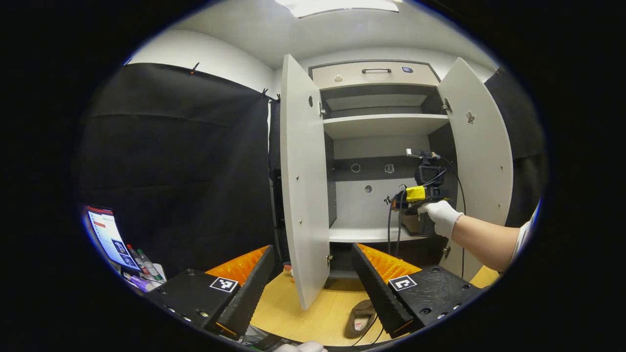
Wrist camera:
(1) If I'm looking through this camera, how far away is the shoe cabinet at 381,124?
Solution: 520 mm
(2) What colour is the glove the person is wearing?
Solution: The glove is white.
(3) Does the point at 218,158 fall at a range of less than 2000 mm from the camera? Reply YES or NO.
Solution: YES
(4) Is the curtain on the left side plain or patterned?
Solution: Plain
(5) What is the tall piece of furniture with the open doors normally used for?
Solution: It is used for storing things on shelves behind closed doors.
